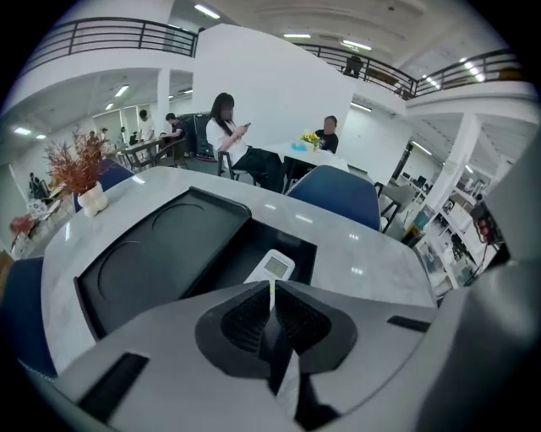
**Question:** Estimate depth: the white remote control at column 269, row 267. Answer in m. Format: JSON
**Answer:** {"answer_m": 0.175}

**Question:** Estimate depth: pixel column 260, row 248. Answer in m. Format: JSON
**Answer:** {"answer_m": 0.222}

**Question:** Estimate depth: pixel column 254, row 105. Answer in m. Format: JSON
**Answer:** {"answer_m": 2.004}

**Question:** Estimate depth: pixel column 384, row 259. Answer in m. Format: JSON
**Answer:** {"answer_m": 0.248}

**Question:** Estimate depth: pixel column 227, row 239. Answer in m. Format: JSON
**Answer:** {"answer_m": 0.156}

